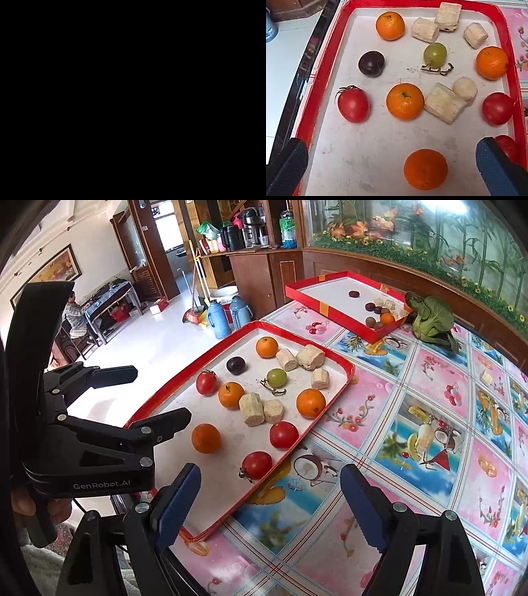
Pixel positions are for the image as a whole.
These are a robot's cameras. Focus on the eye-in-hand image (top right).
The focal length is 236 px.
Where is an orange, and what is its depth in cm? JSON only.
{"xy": [425, 170], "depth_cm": 17.6}
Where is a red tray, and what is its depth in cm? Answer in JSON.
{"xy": [323, 69], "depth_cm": 24.9}
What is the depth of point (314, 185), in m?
0.202
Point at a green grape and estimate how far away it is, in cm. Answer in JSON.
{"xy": [434, 54], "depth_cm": 24.7}
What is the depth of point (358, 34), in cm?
30.6
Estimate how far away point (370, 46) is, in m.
0.292
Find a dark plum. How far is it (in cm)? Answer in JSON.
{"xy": [371, 64], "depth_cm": 25.0}
